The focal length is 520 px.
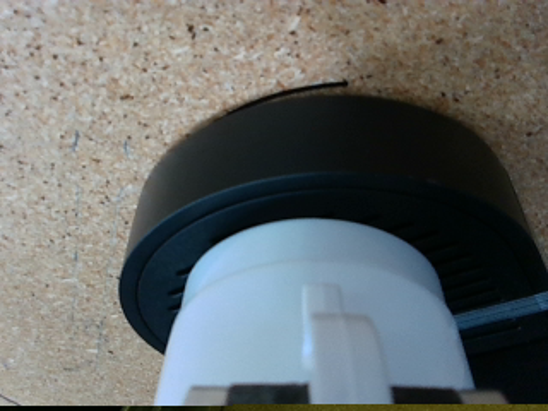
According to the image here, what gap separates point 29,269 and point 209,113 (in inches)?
4.03

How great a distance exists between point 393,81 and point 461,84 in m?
0.017

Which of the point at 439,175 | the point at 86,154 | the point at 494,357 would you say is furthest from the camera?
the point at 494,357

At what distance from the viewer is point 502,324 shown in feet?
0.522

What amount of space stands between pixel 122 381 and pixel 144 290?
14.6cm

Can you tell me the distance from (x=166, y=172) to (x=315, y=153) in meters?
0.043

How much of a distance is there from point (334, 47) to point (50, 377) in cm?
22.7

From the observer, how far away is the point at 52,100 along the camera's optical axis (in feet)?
0.438

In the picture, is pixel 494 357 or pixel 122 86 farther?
pixel 494 357

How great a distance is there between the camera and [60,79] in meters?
0.129

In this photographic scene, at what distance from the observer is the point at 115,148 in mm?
146

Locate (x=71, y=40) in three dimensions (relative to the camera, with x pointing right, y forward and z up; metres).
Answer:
(-0.048, 0.121, 0.038)

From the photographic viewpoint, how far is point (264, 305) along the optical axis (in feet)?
0.342

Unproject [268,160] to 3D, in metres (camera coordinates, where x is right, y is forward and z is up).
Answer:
(-0.003, 0.117, 0.010)

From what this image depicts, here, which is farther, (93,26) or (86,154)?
(86,154)

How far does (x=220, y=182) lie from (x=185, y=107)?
0.093 feet

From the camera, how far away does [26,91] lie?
0.132 metres

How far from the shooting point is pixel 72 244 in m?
0.180

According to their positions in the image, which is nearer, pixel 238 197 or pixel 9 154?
pixel 238 197

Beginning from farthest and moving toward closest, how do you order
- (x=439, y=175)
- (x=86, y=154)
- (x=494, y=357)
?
1. (x=494, y=357)
2. (x=86, y=154)
3. (x=439, y=175)

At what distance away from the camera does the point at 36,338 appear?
0.760ft

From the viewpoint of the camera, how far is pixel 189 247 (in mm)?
129

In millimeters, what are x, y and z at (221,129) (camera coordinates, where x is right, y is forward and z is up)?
(-15, 131, 19)
